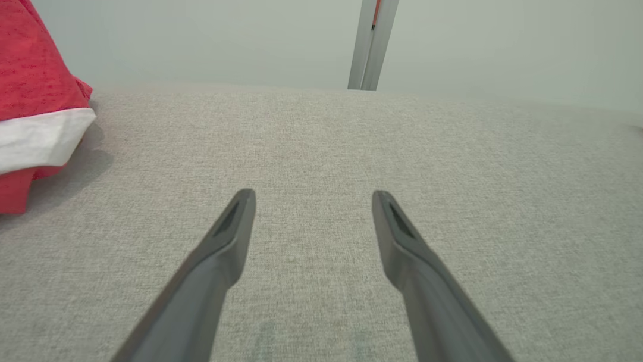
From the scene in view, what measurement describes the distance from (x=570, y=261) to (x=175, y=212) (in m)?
0.280

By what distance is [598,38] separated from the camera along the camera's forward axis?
733 mm

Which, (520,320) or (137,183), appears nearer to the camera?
(520,320)

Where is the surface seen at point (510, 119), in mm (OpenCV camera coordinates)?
(244, -79, 386)

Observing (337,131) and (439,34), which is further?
(439,34)

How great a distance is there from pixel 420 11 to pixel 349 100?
0.417m

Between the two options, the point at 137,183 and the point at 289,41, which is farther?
the point at 289,41

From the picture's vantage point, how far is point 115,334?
137 millimetres

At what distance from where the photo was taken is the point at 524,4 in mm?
662

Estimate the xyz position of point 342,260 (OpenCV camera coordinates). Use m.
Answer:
(0.013, 0.050, 0.184)

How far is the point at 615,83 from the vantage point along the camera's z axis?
82.1 cm

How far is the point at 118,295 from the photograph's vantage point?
150 millimetres

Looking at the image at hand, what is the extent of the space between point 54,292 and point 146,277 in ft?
0.160

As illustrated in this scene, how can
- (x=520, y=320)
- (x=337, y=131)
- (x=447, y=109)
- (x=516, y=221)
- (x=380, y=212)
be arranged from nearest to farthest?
(x=380, y=212) < (x=520, y=320) < (x=516, y=221) < (x=337, y=131) < (x=447, y=109)

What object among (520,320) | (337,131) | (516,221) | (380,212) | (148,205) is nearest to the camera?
(380,212)

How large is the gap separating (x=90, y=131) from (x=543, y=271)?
1.280 feet

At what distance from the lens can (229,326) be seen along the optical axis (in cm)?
14.7

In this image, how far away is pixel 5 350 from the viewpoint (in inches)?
4.82

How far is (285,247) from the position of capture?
0.186 metres

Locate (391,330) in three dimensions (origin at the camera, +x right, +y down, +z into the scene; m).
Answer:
(0.038, 0.081, 0.158)

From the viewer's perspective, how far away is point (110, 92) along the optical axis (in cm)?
33.1

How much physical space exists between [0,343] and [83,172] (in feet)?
0.425

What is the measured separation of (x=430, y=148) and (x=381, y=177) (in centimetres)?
7.8
